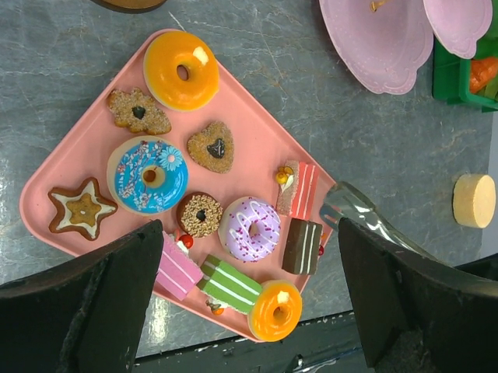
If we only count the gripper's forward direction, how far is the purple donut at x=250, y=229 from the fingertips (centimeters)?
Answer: 9.7
